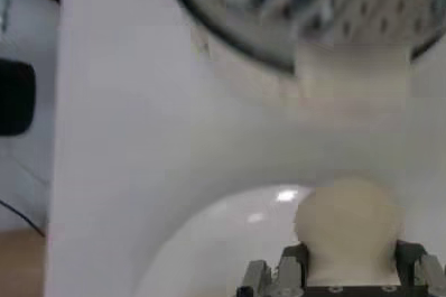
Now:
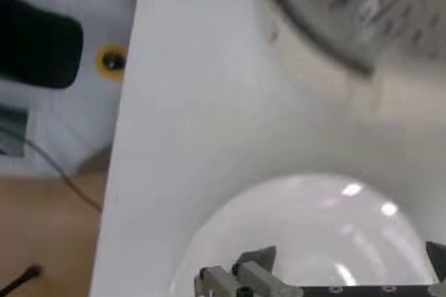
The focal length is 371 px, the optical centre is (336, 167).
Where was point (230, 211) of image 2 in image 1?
[184, 236]
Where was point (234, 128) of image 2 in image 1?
[181, 149]
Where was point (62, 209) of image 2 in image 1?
[37, 259]
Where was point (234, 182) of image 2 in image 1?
[188, 205]
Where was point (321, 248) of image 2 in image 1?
hidden
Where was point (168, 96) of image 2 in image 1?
[106, 125]
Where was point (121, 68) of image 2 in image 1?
hidden
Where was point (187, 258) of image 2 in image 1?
[144, 292]
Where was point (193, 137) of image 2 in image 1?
[138, 164]
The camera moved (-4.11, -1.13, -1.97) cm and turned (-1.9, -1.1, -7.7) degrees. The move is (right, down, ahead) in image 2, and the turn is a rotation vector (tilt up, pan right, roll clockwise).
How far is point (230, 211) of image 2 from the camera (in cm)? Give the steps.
Same point in image 1: (184, 236)
Lens distortion: small
Without the rotation = (184, 236) rotated by (1.9, 1.1, 7.7) degrees = (186, 203)
Disparity in x = 186 − 230 = -44 px
Pixels from centre = 186 − 336 = -150 px
Depth = (focal length × move right − pixels from centre × move ahead) ÷ disparity = (371 × (-4.11) − (-150) × (-1.97)) ÷ (-44) = (-1524.81 − 295.5) ÷ (-44) = -1820.31 ÷ (-44) = 41.4 cm
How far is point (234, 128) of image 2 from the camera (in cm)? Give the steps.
Same point in image 1: (181, 149)
Lens distortion: small
Without the rotation = (181, 149) rotated by (1.9, 1.1, 7.7) degrees = (193, 117)
Disparity in x = 193 − 234 = -41 px
Pixels from centre = 193 − 336 = -143 px
Depth = (focal length × move right − pixels from centre × move ahead) ÷ disparity = (371 × (-4.11) − (-143) × (-1.97)) ÷ (-41) = (-1524.81 − 281.71) ÷ (-41) = -1806.52 ÷ (-41) = 44.1 cm
